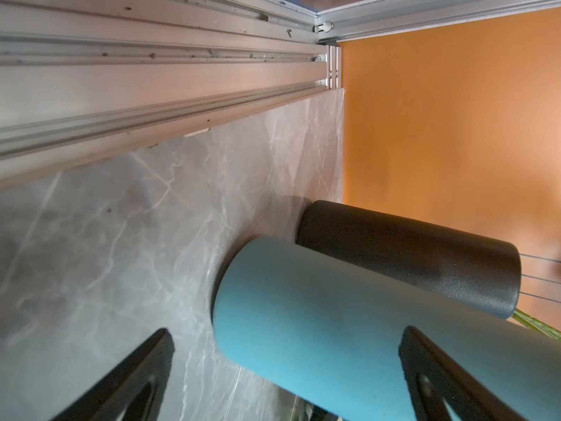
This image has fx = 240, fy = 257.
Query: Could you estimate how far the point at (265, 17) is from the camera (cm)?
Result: ~23.5 centimetres
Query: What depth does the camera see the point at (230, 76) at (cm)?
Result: ~18.0 centimetres
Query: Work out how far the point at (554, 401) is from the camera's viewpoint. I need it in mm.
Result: ~113 millimetres
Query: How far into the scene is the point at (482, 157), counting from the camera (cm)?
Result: ~35.4 centimetres
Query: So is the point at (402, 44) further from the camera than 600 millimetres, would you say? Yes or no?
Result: no
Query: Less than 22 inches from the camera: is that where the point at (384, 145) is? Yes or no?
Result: yes
